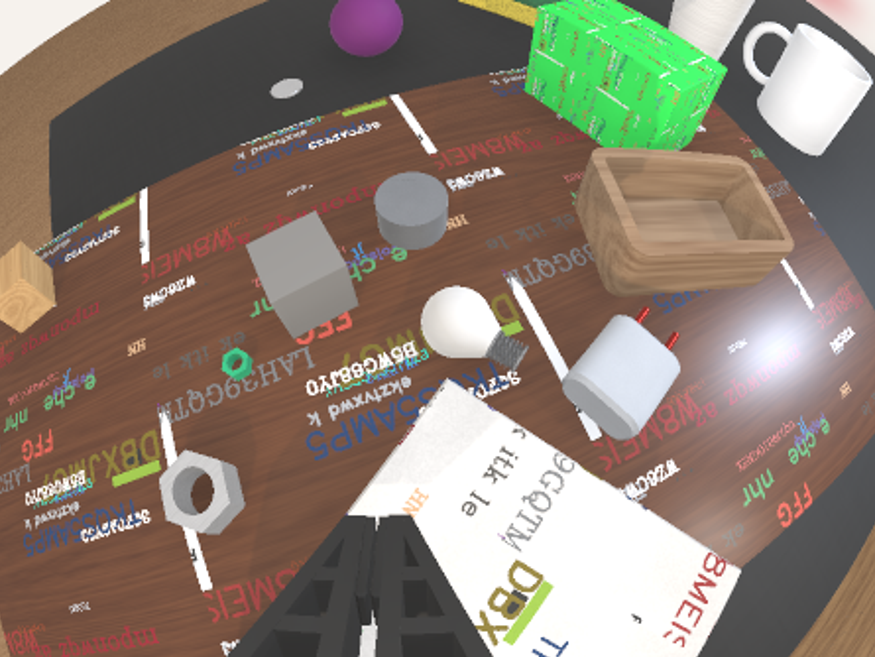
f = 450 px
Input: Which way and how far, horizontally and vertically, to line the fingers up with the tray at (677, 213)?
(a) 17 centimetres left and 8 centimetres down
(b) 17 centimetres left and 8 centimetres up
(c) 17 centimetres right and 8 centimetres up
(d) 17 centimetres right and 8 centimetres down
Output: (c)
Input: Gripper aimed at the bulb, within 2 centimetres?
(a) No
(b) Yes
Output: (a)
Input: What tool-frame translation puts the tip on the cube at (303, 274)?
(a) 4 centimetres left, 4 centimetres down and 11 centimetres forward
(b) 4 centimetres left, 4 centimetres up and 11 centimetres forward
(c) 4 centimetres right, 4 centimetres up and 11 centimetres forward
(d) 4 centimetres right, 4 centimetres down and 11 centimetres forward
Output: (b)
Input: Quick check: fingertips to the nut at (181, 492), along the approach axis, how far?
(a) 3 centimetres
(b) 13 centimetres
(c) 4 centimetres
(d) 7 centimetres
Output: (d)
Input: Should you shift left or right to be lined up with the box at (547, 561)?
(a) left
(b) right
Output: (b)
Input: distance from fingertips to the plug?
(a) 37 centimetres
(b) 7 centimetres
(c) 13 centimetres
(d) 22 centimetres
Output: (c)
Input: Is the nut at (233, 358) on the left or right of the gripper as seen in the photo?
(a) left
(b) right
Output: (a)
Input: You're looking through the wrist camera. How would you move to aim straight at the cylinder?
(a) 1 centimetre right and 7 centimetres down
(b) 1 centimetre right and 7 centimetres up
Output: (b)
